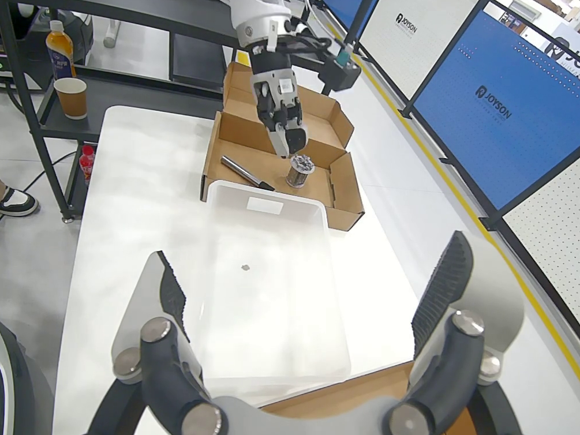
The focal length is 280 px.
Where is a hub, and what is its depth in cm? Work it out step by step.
Location: (299, 169)
Edge pixels: (296, 187), (305, 154)
Size in the image = √((305 − 296)² + (187 − 154)²) = 34 px
Actual size ≈ 7.2 cm
Depth = focal length × actual size / size in the image = 280 × 7.2 / 34 = 59.3 cm
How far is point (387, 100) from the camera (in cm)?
264.3
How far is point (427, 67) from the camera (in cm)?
232.1
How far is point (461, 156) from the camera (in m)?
2.12
